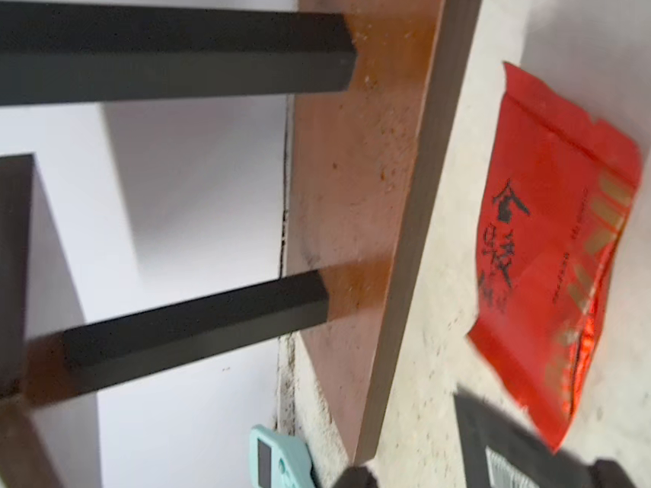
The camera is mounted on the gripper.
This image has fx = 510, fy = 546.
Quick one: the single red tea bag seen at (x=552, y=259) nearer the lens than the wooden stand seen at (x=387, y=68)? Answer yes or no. Yes
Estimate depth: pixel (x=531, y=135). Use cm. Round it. 14 cm
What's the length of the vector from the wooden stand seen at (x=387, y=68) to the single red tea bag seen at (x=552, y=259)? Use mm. 109 mm
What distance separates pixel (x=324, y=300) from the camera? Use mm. 340 mm
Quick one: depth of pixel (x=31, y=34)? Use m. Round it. 0.20 m
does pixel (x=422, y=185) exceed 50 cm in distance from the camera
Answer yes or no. No
